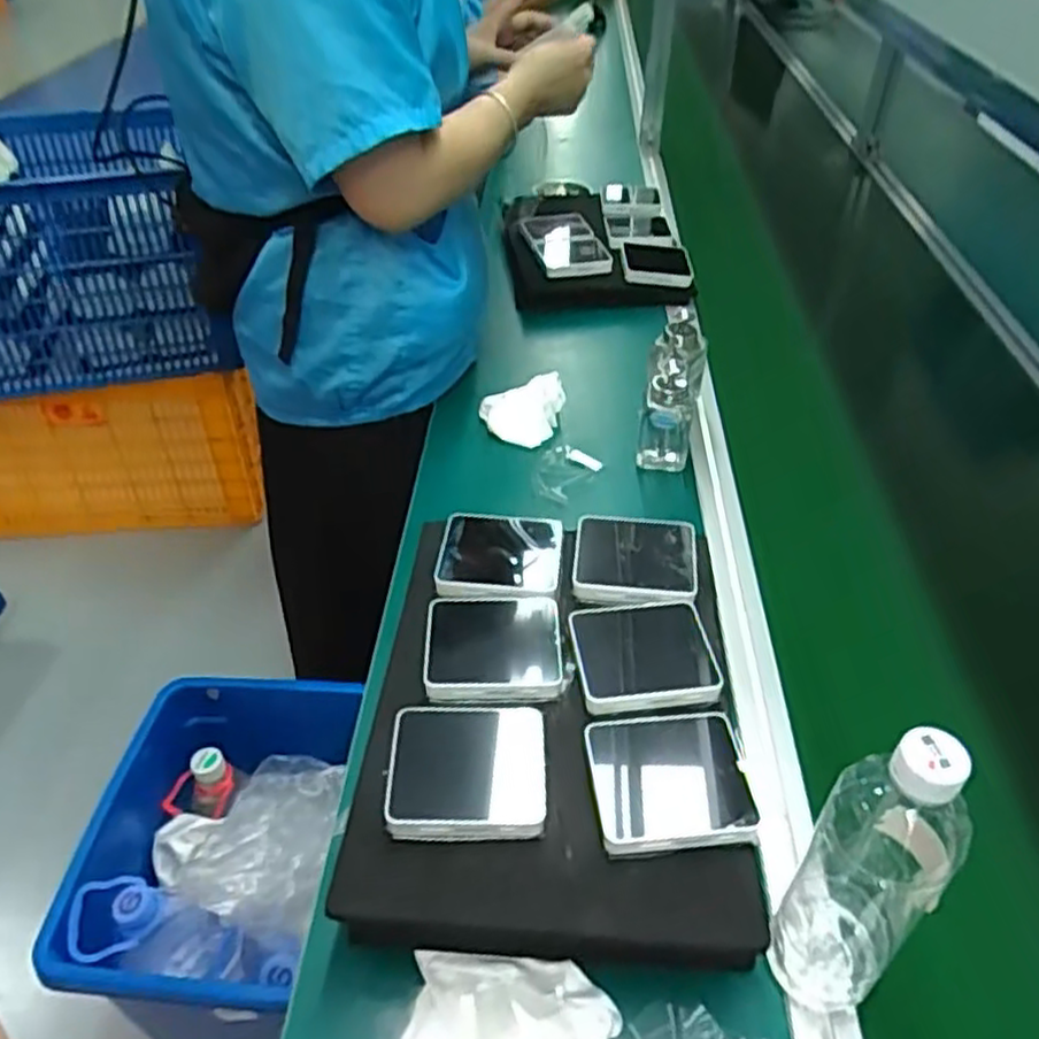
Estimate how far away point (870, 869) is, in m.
0.41
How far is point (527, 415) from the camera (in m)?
0.92
